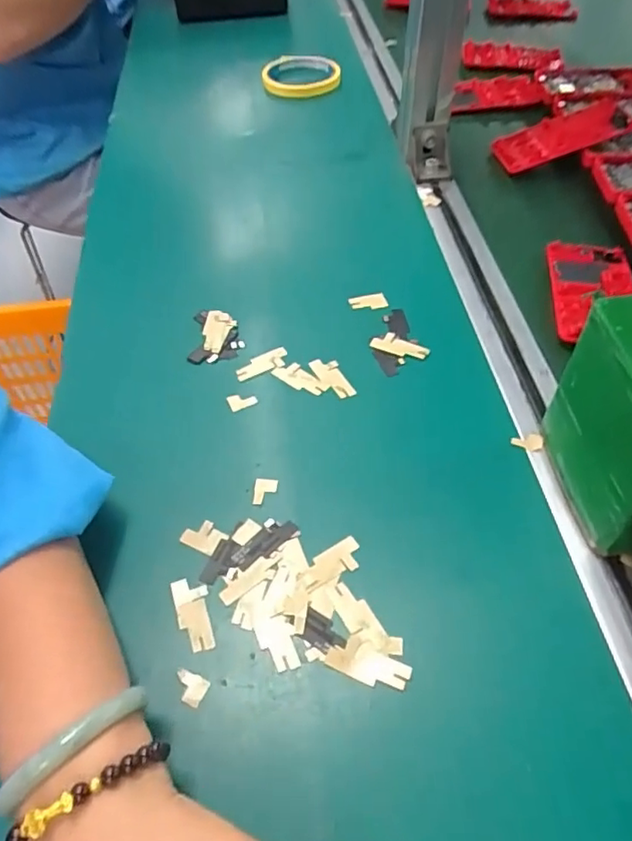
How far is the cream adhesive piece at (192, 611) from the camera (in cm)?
30.6
